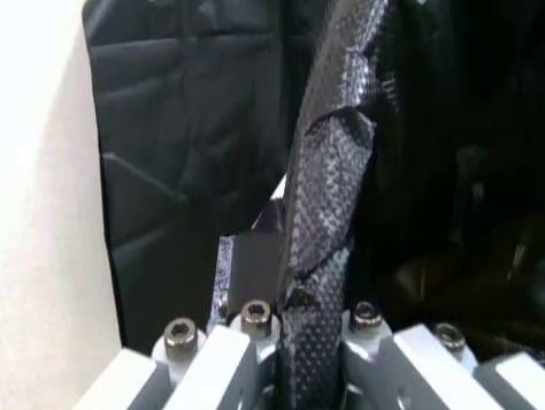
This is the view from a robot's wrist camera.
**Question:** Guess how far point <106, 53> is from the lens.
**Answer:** Approx. 10.9 in

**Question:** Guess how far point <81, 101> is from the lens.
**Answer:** Approx. 13.0 in

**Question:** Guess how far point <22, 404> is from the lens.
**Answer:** Approx. 14.8 in

